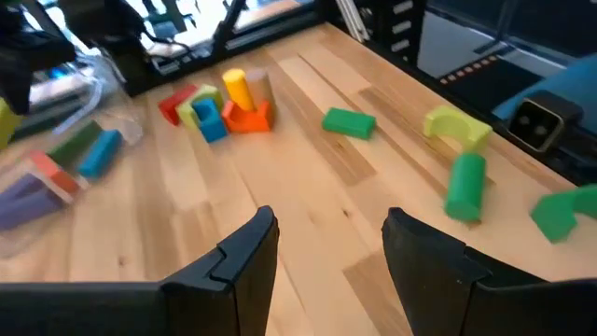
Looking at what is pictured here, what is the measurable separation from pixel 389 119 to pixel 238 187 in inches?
8.01

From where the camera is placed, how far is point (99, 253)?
316mm

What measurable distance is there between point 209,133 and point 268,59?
208 mm

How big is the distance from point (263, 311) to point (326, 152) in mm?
285

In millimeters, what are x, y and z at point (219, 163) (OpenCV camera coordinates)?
(-101, -9, 375)

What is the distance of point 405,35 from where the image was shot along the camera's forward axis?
2.190ft

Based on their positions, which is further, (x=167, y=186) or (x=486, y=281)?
(x=167, y=186)

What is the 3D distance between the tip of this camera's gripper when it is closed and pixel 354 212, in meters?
0.195

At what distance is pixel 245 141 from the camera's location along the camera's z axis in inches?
15.53

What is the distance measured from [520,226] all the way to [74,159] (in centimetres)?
52.6

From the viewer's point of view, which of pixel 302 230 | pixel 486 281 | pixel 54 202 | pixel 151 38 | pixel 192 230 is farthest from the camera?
pixel 151 38

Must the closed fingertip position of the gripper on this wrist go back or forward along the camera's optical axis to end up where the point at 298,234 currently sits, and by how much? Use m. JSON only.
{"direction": "forward", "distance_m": 0.184}

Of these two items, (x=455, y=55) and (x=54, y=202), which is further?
(x=455, y=55)

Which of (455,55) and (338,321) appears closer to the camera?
(338,321)

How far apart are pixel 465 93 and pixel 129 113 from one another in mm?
1633

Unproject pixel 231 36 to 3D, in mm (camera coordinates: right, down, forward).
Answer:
(-129, -248, 555)

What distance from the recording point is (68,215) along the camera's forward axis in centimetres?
35.9

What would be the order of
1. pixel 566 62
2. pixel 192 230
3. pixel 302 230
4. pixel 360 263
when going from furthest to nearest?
pixel 566 62 → pixel 192 230 → pixel 302 230 → pixel 360 263

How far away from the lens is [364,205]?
30.2 cm

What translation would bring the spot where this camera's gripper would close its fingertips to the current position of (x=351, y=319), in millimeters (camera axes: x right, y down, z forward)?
(29, 98, 127)

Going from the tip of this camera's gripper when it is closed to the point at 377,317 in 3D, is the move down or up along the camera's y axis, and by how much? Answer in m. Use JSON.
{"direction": "down", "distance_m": 0.095}

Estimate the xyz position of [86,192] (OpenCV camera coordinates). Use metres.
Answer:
(-0.273, 0.028, 0.380)

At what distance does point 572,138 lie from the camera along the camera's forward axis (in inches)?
10.78

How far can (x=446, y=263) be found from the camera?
6.6 centimetres

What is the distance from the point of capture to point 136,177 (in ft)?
1.254

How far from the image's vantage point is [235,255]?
0.229 ft

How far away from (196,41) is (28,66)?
1.137ft
